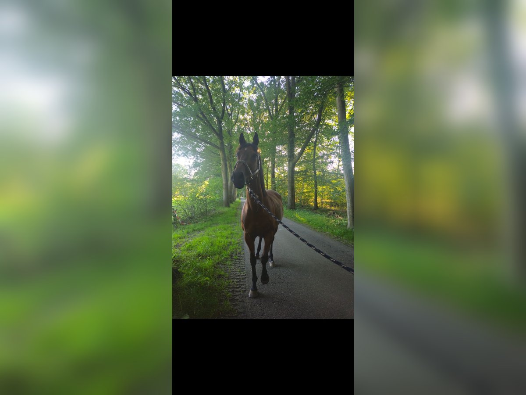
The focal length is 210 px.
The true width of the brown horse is 0.56 m.
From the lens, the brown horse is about 2.96 m away.
